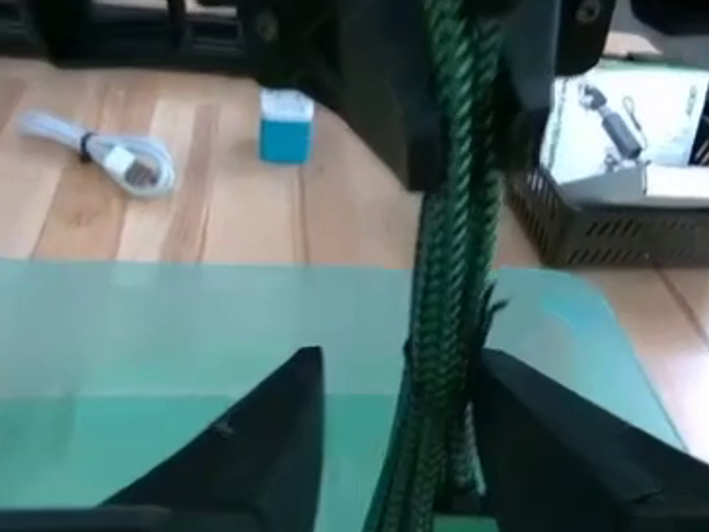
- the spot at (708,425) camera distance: 11.7 in
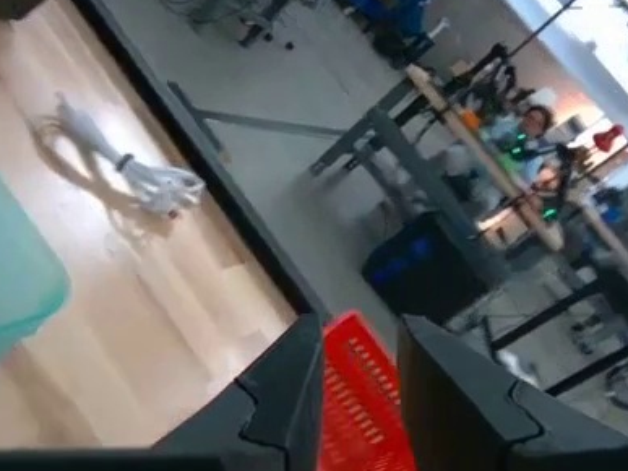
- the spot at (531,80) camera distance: 160.0 in
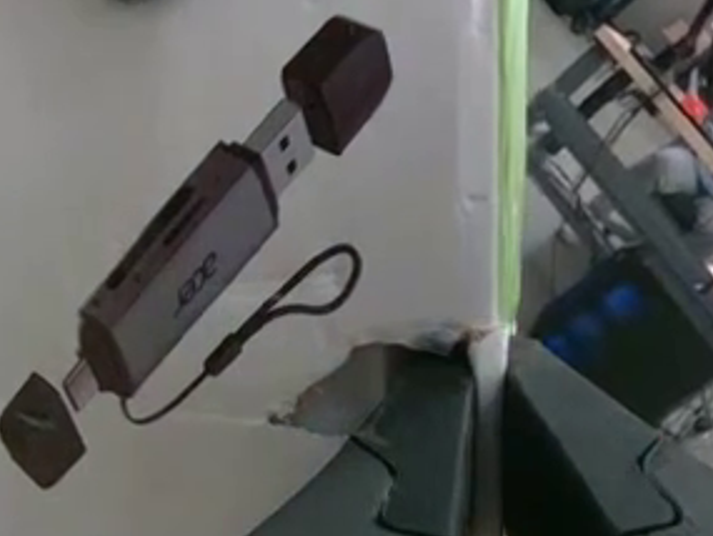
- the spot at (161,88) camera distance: 4.2 in
